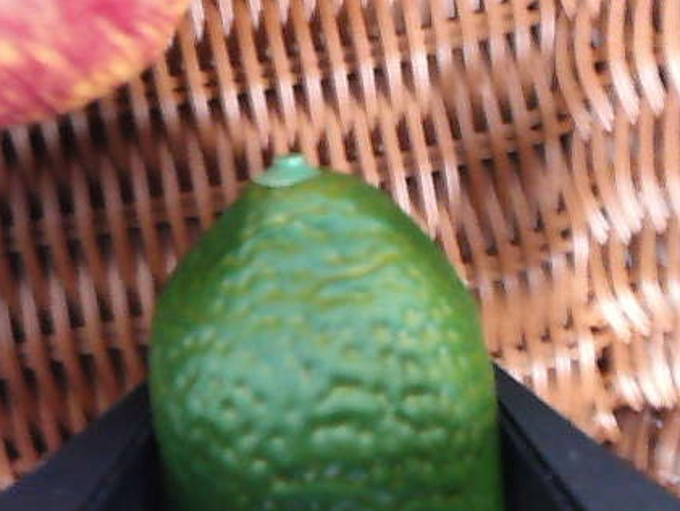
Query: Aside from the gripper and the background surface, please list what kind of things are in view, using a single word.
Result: Fruit
Query: Estimate the distance that separates the wicker basket at (643, 138) and the spot at pixel (625, 382).
Result: I get 2.1 inches.
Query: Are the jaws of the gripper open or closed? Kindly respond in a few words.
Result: Open, around a green object
Query: Depth estimate for the wicker basket at (643, 138), please.
Result: Somewhere near 5.2 inches.
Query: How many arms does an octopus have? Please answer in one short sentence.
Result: An octopus has eight arms.
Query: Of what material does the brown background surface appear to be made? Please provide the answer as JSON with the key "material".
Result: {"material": "wicker"}
Query: Estimate the distance from the camera to the spot at pixel (654, 296).
Result: Close to 5.5 inches.
